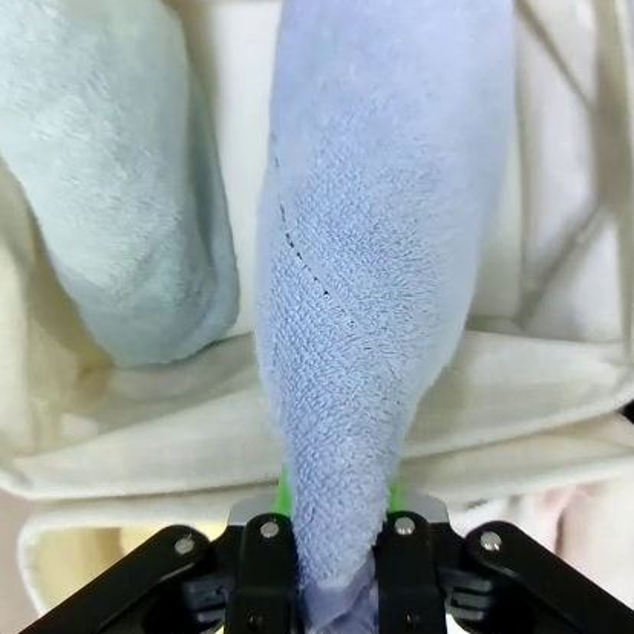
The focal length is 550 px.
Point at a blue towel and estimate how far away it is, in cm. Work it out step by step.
Position in the image: (392, 98)
Edge pixels: (260, 269), (471, 292)
Size in pixels = sqrt((471 - 260)^2 + (292 - 269)^2) = 212 px
True size: about 5.5 cm
Depth = focal length * true size / size in pixels = 550 * 5.5 / 212 = 14.3 cm
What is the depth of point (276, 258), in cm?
12.9
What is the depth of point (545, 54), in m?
0.246
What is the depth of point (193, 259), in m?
0.247
